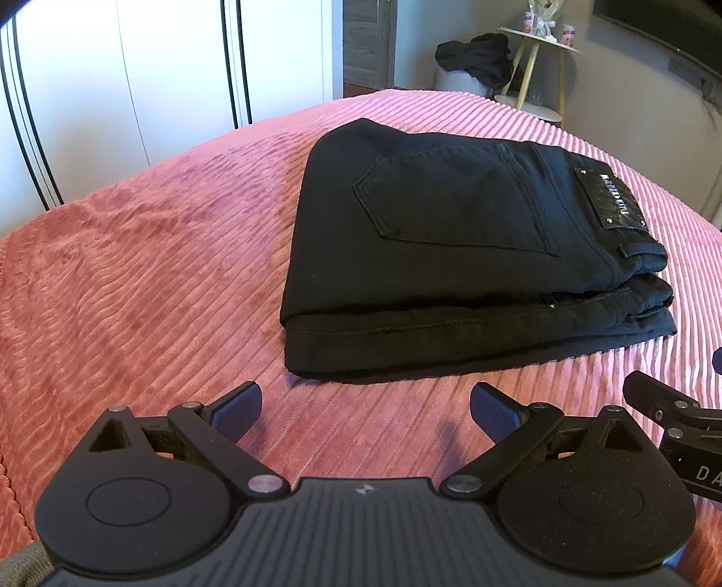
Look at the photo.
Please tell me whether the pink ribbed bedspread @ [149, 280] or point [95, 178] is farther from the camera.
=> Point [95, 178].
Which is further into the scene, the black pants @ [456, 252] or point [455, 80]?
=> Point [455, 80].
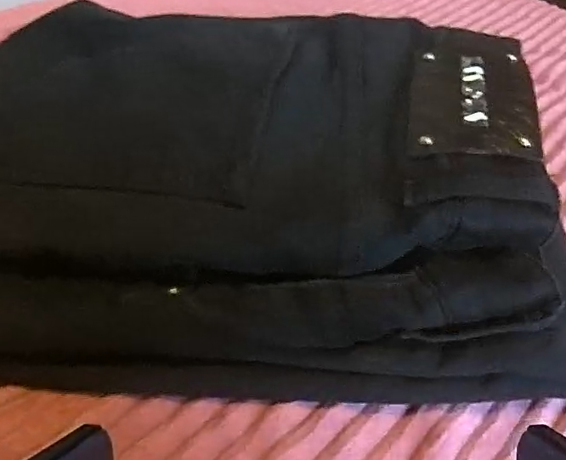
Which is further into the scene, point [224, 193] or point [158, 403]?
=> Point [224, 193].
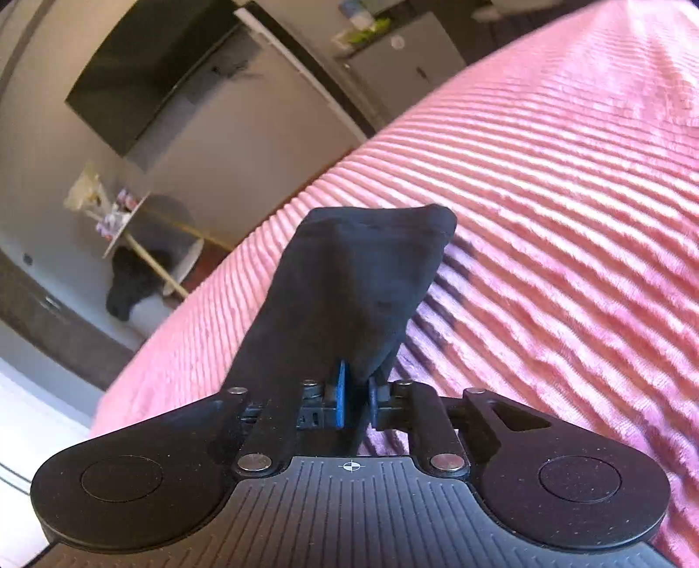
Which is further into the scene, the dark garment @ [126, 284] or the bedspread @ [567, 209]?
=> The dark garment.
